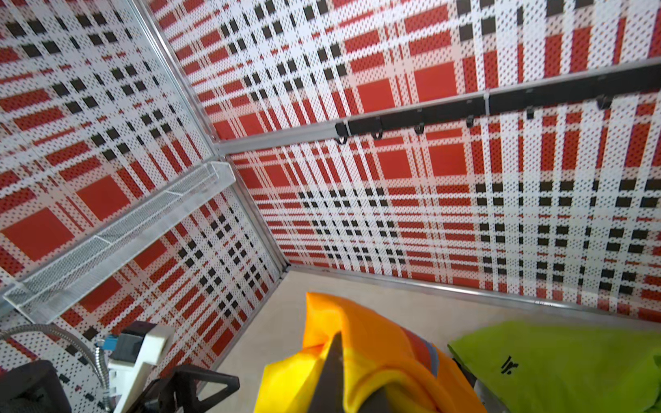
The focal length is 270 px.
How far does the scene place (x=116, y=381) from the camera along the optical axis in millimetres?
319

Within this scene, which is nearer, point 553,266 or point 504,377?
point 504,377

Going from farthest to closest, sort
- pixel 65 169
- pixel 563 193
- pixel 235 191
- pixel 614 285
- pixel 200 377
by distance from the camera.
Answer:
pixel 235 191, pixel 65 169, pixel 614 285, pixel 563 193, pixel 200 377

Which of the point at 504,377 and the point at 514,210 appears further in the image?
the point at 514,210

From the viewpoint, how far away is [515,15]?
35.0 cm

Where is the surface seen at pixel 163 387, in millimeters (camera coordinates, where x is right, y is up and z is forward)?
(-199, -202, 355)

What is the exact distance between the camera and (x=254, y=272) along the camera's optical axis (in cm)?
97.8

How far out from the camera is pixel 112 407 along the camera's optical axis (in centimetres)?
33.5

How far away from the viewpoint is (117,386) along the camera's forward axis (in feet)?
1.047

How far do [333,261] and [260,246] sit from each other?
26.8 centimetres

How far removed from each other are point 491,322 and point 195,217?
0.795 metres

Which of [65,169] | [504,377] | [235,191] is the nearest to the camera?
[504,377]

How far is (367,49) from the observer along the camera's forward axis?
0.475 m

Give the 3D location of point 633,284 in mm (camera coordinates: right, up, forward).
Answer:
(592, -142, 491)

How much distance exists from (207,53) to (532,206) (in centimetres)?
78.5

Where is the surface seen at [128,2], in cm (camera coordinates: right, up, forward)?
(-46.5, 44.5, 65.7)

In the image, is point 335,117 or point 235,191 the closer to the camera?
point 335,117

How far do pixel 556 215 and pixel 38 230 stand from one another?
98.7cm

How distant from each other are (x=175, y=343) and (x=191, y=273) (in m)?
0.168

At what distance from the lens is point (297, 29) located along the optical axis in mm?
519

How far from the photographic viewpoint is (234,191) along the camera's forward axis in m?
0.903

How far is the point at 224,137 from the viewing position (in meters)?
0.813

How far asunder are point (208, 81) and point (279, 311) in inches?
25.05
